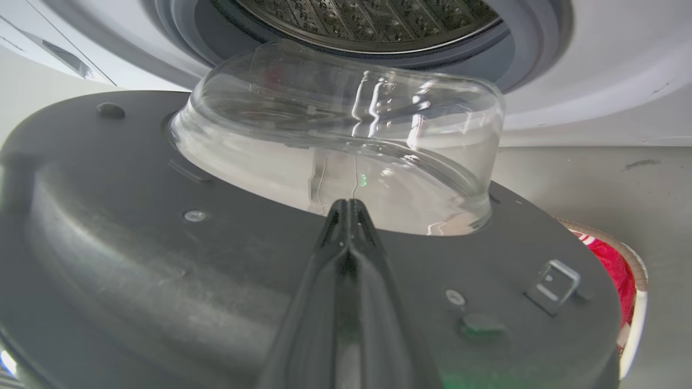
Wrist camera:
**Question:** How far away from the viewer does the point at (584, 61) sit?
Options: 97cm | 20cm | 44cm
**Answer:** 20cm

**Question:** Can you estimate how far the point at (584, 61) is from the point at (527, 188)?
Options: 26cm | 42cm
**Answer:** 42cm

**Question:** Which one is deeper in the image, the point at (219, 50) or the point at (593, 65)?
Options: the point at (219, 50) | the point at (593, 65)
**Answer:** the point at (219, 50)

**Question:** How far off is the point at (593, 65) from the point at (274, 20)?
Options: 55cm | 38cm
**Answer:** 38cm

